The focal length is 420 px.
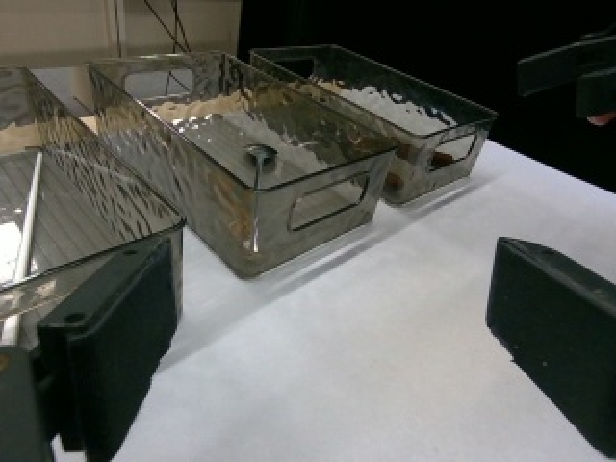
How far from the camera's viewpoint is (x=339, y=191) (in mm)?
408

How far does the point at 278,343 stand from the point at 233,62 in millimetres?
339

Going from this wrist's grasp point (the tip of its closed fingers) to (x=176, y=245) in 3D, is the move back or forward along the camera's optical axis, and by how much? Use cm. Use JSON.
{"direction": "forward", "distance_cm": 10.5}

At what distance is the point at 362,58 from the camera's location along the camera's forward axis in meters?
0.573

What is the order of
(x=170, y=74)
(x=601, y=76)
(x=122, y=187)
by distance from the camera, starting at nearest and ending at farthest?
(x=601, y=76) < (x=122, y=187) < (x=170, y=74)

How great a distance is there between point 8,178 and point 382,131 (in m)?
0.325

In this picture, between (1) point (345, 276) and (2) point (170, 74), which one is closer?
(1) point (345, 276)

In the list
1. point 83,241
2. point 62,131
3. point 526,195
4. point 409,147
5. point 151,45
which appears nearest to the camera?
point 83,241

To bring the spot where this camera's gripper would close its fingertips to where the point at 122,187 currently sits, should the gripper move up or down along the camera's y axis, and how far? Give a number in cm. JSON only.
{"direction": "up", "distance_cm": 3.6}

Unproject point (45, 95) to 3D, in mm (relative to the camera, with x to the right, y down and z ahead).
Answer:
(-210, -108, 327)

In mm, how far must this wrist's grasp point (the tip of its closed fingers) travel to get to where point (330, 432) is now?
144

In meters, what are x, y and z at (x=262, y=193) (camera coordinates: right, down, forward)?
(-0.028, -0.023, 0.253)

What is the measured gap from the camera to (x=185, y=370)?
23.3 centimetres

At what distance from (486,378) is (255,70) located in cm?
36.5

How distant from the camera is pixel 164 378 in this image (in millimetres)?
227

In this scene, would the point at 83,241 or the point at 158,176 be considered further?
the point at 158,176

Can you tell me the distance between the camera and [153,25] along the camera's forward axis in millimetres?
1261

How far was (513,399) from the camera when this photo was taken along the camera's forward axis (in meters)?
0.256

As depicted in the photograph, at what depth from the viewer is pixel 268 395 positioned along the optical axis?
230 mm

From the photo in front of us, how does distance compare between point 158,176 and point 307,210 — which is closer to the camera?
point 158,176

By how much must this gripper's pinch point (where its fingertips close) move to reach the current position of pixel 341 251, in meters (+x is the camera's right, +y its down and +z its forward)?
(0.020, 0.009, 0.230)

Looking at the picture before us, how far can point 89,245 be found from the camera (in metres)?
0.295

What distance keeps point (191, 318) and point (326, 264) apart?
0.113 meters

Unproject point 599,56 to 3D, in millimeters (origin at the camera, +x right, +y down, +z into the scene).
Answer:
(201, -120, 290)

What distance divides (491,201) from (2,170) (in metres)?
0.473

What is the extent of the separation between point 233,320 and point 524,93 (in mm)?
266

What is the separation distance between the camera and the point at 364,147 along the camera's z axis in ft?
1.202
